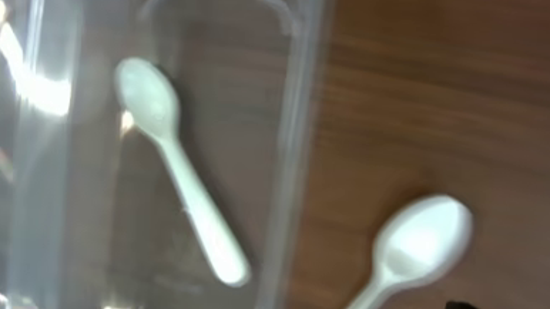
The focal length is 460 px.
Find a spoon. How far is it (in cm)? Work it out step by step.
Pixel: (147, 96)
Opposite edges: (128, 59), (242, 286)
Apparent size = √((242 − 128)² + (286 − 59)²) = 254 px
Real size ≈ 16.5 cm
Distance = focal length × real size ÷ apparent size = 460 × 16.5 ÷ 254 = 29.9 cm
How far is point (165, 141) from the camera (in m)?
0.300
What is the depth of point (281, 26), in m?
0.290
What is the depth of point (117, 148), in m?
0.318
